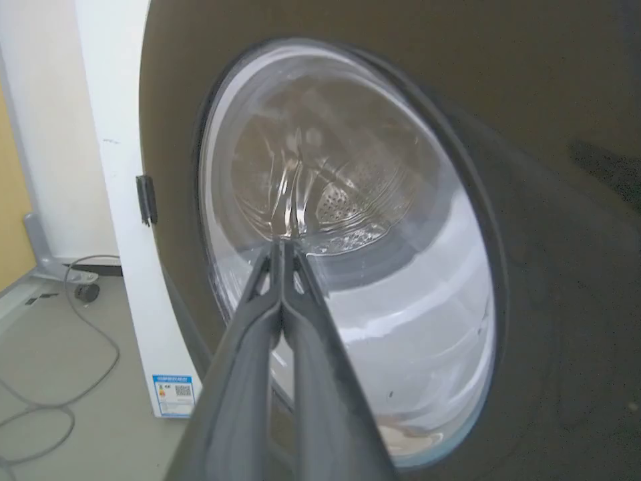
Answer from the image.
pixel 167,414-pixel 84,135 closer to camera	pixel 167,414
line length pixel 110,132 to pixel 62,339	70.7 centimetres
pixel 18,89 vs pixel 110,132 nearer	pixel 110,132
